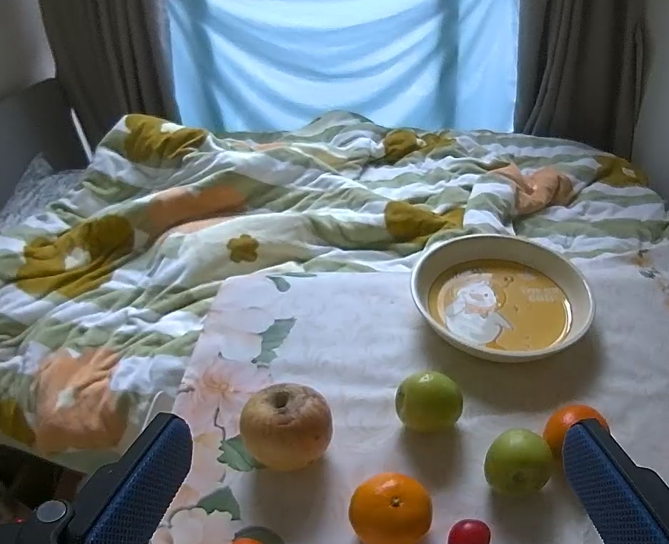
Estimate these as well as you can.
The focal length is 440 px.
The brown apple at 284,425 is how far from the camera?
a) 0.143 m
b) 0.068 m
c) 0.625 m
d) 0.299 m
d)
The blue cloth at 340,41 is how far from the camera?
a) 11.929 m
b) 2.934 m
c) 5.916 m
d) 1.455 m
d)
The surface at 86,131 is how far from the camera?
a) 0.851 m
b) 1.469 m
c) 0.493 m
b)
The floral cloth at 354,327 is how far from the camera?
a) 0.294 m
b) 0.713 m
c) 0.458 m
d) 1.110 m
c)
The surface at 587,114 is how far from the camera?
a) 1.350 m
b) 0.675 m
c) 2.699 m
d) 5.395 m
a)
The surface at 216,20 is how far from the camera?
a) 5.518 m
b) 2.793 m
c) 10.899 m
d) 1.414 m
d)
